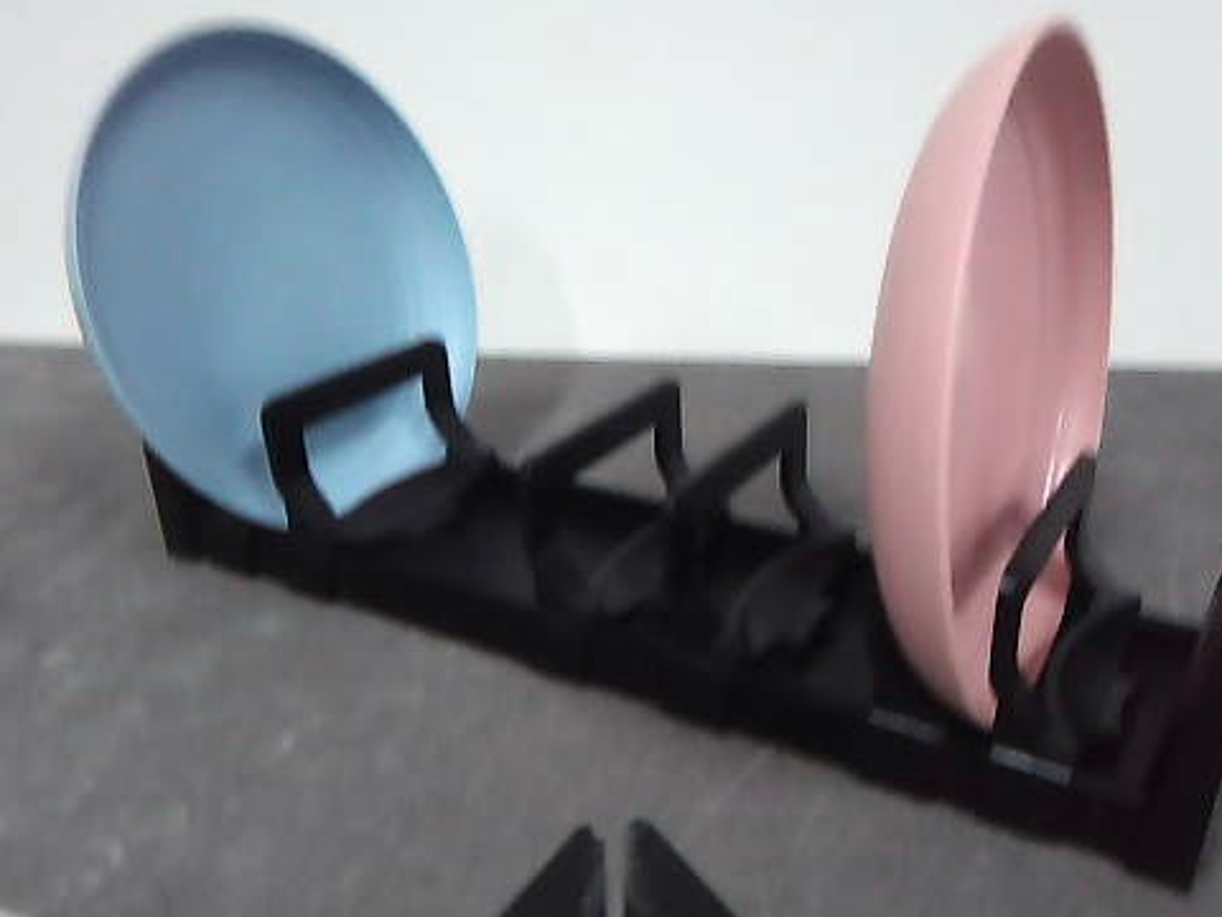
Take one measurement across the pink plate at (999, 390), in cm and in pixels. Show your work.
Actual size: about 17.4 cm
Edge pixels: (952, 705), (1027, 29)
Size in pixels = sqrt((1027 - 952)^2 + (705 - 29)^2) = 680 px
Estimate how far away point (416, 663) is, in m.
0.414
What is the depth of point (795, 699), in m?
0.357
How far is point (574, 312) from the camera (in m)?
0.719
